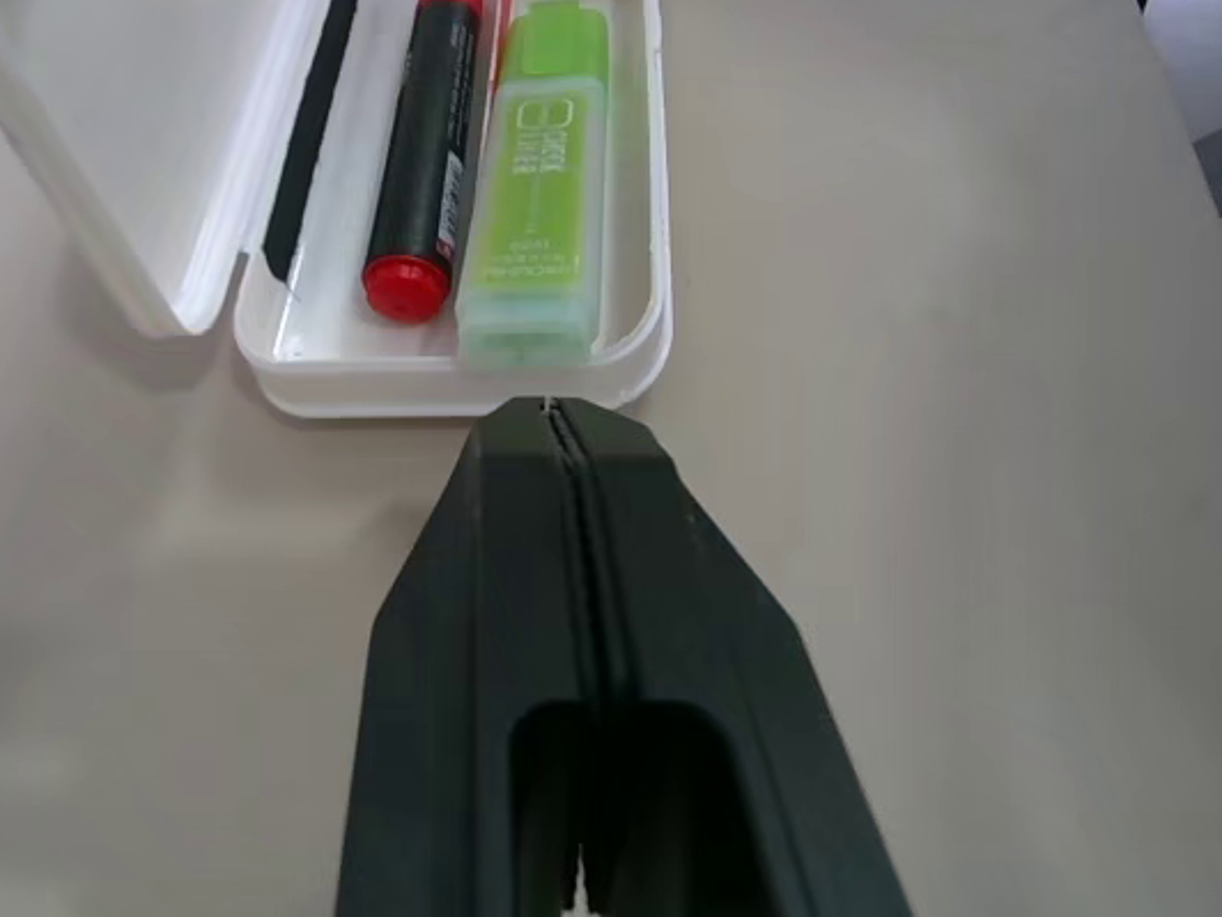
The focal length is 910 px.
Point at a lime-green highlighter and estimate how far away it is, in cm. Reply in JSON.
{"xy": [529, 286], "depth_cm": 16.8}
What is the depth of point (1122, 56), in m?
0.208
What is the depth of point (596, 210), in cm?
18.6
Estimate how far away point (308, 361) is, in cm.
17.1
